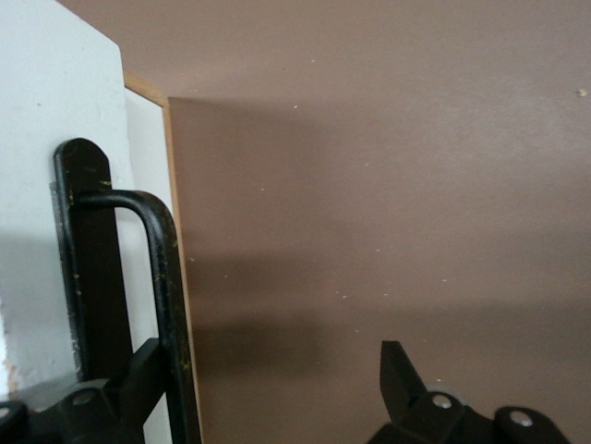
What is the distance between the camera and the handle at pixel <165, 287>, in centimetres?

It's roughly 13.0cm from the lens.

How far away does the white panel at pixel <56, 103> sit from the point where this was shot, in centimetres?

It's 13.7cm away.

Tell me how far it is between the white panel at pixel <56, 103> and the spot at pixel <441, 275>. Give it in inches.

They're about 10.2in apart.

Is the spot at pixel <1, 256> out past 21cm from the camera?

no

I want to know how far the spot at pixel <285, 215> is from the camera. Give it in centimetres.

28.6cm or so.

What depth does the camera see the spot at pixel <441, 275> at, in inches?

10.8in, roughly.

